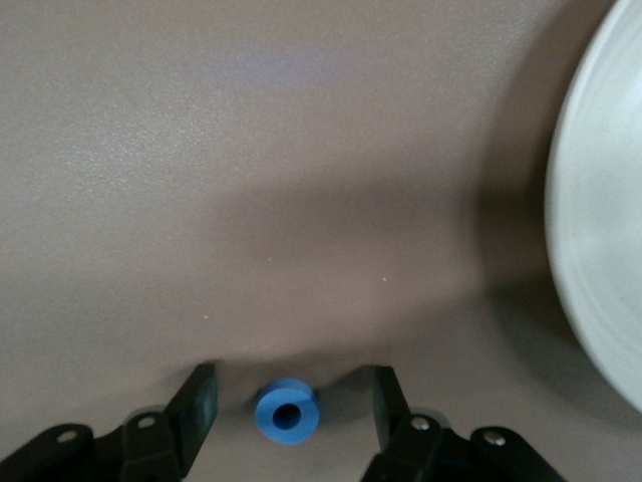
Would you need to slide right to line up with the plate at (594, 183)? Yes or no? Yes.
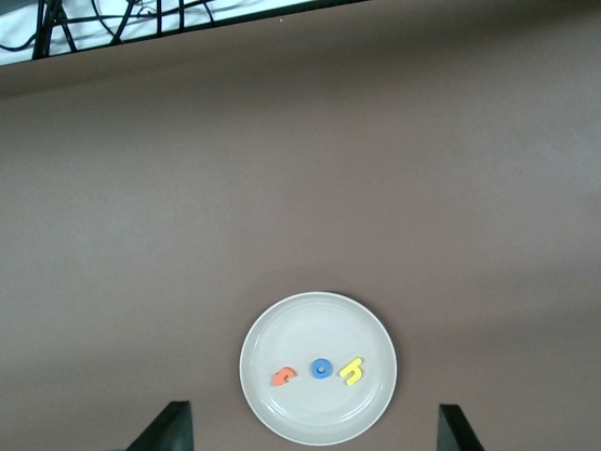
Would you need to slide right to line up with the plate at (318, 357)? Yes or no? No.
